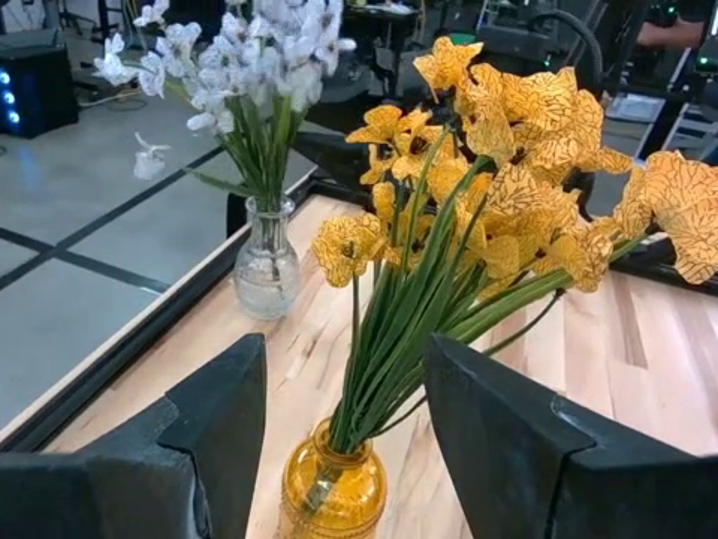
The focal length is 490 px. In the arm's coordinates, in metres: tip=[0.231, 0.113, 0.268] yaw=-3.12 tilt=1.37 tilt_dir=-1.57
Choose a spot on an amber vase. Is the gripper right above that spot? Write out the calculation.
Amber vase: at (332, 487)
Spot straight below the gripper: below the picture
Gap right in the picture ≈ 0.022 m
Gap up in the picture ≈ 0.087 m
Picture right, in the arm's axes = (cos(yaw), sin(yaw)) = (cos(-3.12), sin(-3.12)) = (-1.000, -0.022)
Picture up, in the arm's axes = (-sin(yaw), cos(yaw)) = (0.022, -1.000)
Move = gap right × picture right + gap up × picture up = 0.022 × (-1.000, -0.022) + 0.087 × (0.022, -1.000) = (-0.020, -0.087) m
Target = tip + move = (0.231, 0.113) + (-0.020, -0.087) = (0.211, 0.026) m
Distance to move = √((-0.020)² + (-0.087)²) = 0.089 m
Lined up (within 0.02 m)? 0.089 ≥ 0.02, so no
